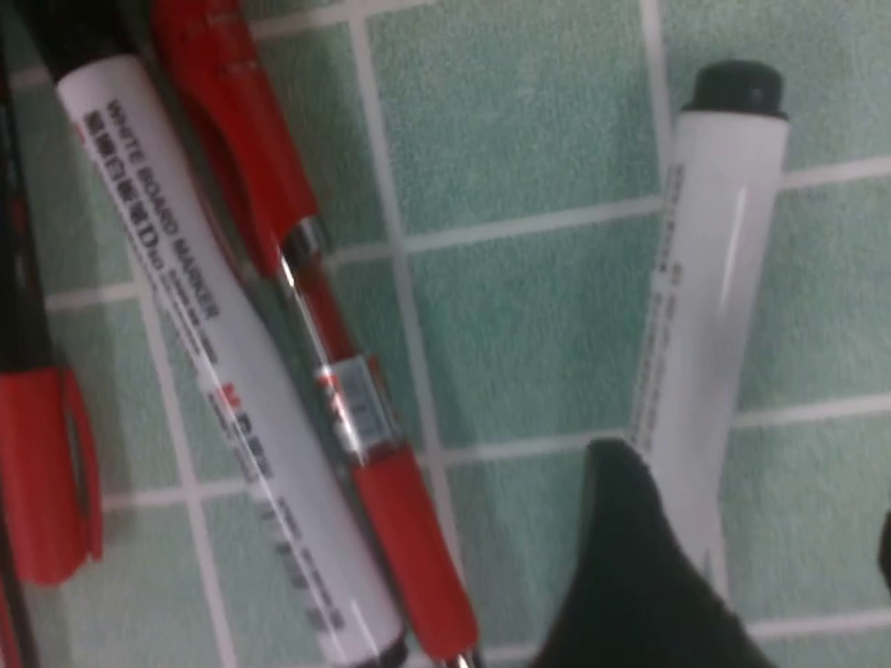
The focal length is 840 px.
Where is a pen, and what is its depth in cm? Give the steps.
Position in the image: (103, 84)
Endpoints: (183, 345), (254, 312)
Size in pixels = √((254 − 183)² + (345 − 312)²) = 78 px
Physical size ≈ 1.3 cm
Depth = focal length × physical size ÷ size in pixels = 840 × 1.3 ÷ 78 = 14.0 cm
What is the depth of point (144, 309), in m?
0.16
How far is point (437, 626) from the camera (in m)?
0.15
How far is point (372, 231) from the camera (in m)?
0.15
